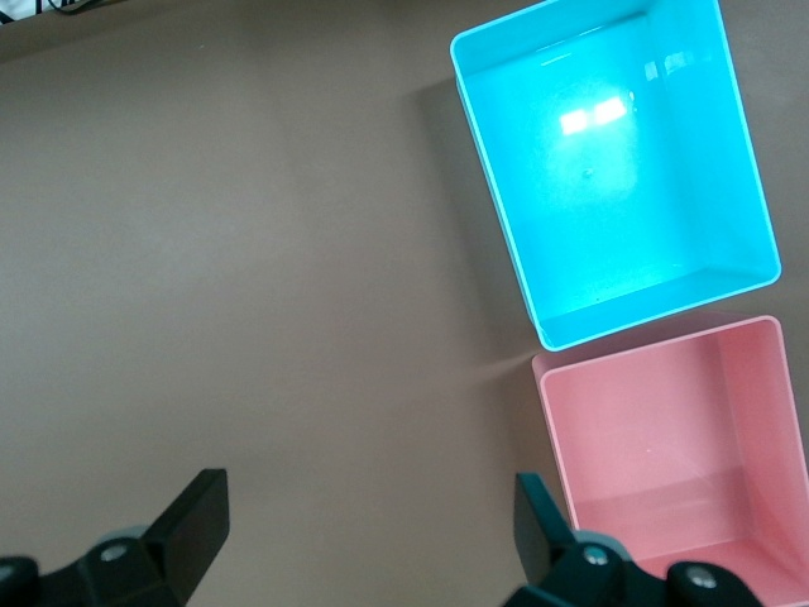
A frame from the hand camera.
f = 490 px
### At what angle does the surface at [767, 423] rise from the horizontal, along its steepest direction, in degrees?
86

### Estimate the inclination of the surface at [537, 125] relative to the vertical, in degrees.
89

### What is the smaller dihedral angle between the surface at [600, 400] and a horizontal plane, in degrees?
0

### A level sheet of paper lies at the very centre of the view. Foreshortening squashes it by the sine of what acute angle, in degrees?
82

